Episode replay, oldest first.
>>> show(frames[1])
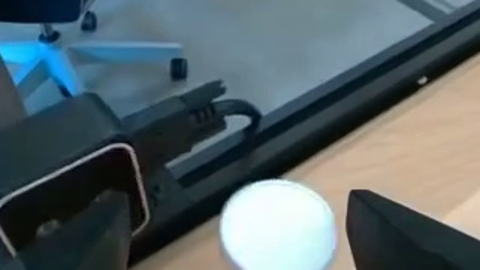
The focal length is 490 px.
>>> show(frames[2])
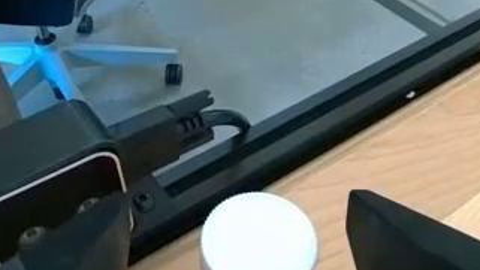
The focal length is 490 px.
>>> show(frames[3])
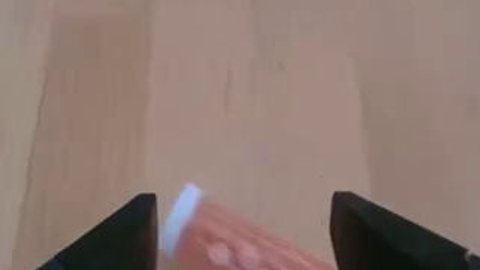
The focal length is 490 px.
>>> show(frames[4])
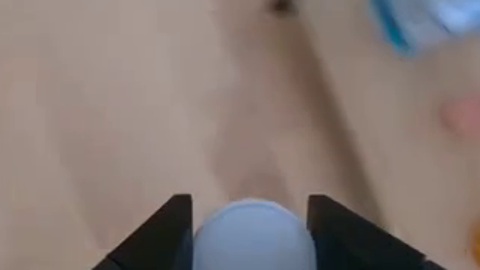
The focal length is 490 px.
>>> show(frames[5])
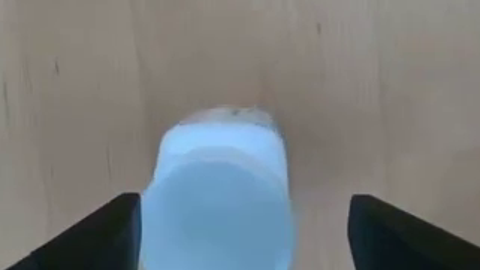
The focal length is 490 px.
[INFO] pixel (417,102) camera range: 19.3 centimeters.
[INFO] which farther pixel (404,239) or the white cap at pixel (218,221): The white cap at pixel (218,221).
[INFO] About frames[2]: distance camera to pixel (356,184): 20.0 centimeters.
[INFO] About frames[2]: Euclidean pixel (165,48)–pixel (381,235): 132.9 centimeters.
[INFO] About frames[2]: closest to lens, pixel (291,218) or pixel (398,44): Pixel (291,218).
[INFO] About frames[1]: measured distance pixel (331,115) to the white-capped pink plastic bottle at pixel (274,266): 11.9 centimeters.
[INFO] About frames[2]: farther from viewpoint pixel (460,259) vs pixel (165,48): Pixel (165,48).
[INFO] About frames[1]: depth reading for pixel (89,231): 8.1 centimeters.
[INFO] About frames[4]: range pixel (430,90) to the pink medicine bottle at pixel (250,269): 28.0 centimeters.
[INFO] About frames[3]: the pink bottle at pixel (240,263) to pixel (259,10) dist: 12.2 centimeters.
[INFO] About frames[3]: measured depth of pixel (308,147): 20.9 centimeters.
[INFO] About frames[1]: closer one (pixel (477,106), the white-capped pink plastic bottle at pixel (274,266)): The white-capped pink plastic bottle at pixel (274,266).
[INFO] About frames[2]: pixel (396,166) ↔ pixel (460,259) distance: 13.6 centimeters.
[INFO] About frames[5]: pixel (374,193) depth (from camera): 19.9 centimeters.
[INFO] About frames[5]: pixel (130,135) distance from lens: 19.7 centimeters.
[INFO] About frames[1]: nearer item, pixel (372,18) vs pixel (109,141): Pixel (109,141).
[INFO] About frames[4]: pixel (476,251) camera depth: 33.7 centimeters.
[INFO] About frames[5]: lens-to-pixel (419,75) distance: 19.2 centimeters.
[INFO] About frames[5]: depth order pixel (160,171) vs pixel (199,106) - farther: Pixel (199,106).
